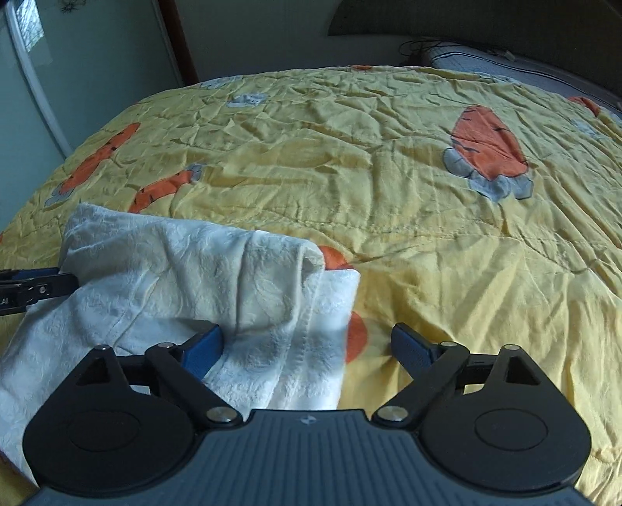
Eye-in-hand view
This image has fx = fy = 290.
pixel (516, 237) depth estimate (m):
0.176
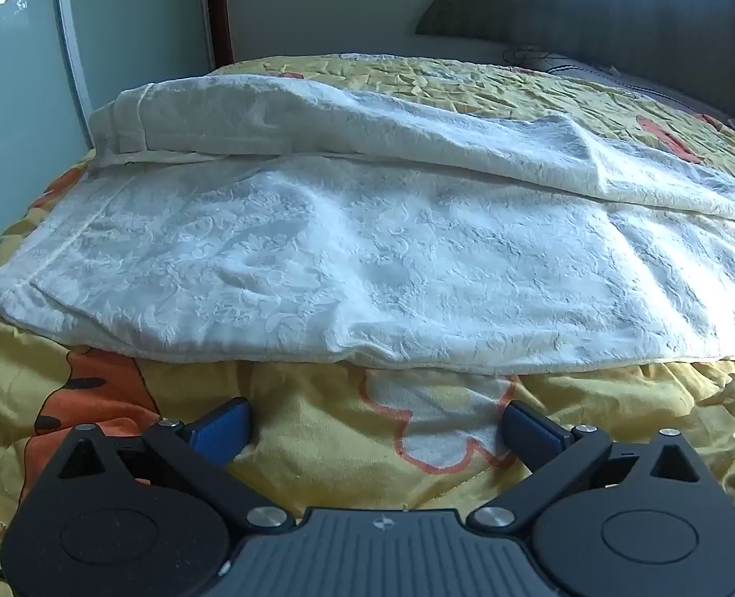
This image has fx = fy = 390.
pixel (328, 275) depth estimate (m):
0.183
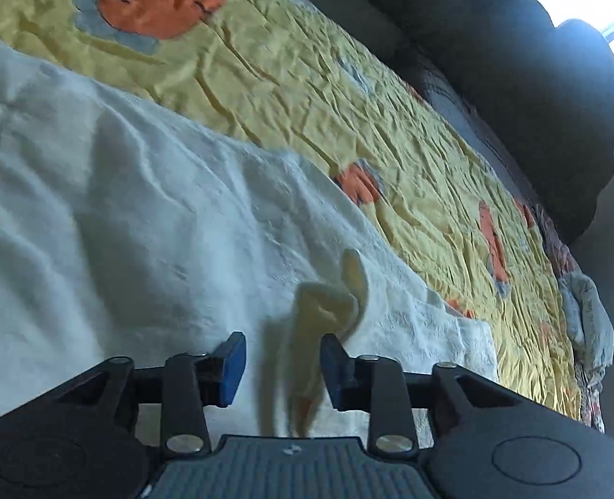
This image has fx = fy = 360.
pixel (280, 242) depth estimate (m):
0.209
